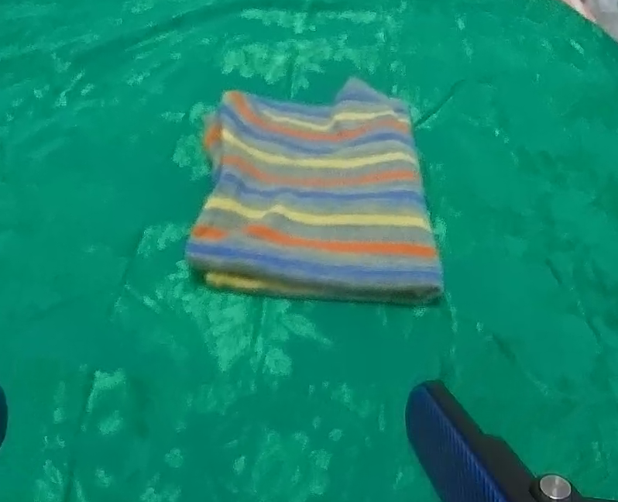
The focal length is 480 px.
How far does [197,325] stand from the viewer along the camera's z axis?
334 millimetres

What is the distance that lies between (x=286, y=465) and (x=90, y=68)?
1.803 ft

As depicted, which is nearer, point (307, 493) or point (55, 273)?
point (307, 493)

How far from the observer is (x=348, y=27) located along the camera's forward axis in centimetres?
67.5

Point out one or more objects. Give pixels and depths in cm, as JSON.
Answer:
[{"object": "green blanket", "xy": [70, 84], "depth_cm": 53.4}, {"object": "striped shirt", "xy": [317, 200], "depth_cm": 39.4}]

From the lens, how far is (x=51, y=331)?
31.6 centimetres

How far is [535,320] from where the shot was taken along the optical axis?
35.7 cm

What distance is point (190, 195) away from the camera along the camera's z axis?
1.367ft

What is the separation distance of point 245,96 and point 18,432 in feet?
1.275

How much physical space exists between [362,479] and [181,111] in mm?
411

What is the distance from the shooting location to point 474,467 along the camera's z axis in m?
0.084

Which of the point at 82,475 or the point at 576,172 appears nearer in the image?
the point at 82,475

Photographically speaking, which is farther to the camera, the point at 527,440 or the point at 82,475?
the point at 527,440

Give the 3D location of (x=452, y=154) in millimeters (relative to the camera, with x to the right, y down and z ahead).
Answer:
(154, -99, 481)

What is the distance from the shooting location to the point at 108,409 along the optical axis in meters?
0.286

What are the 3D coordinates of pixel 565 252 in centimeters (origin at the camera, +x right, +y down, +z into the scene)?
(24.5, 0.1, 40.5)

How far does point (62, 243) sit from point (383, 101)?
0.353 metres

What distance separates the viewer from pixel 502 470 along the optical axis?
0.265 ft
